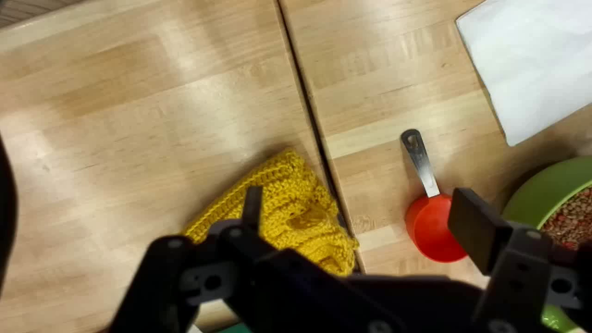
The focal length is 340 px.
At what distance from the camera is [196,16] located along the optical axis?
32.0 cm

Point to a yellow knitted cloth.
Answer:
(296,208)

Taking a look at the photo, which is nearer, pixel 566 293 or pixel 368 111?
pixel 566 293

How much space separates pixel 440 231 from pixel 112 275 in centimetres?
39.9

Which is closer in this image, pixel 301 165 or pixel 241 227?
pixel 241 227

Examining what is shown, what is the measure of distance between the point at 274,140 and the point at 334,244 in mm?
127

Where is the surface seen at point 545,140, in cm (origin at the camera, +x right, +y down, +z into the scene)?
(27.8, -3.0, 38.1)

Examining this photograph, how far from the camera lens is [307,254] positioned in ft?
1.25

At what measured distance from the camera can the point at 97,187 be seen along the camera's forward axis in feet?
1.24

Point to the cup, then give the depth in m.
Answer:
(430, 231), 0.392 m

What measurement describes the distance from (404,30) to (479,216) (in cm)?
25.4

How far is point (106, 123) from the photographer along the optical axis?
35.2cm

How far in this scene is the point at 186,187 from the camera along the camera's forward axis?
380 millimetres

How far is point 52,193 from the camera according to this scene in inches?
14.83

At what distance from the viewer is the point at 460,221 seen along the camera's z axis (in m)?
0.15

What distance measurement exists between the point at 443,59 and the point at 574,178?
6.46 inches

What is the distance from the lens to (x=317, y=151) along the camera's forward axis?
37.5 cm

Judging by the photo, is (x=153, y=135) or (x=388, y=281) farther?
(x=153, y=135)

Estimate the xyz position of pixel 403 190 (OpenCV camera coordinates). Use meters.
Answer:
(0.124, 0.028, 0.394)
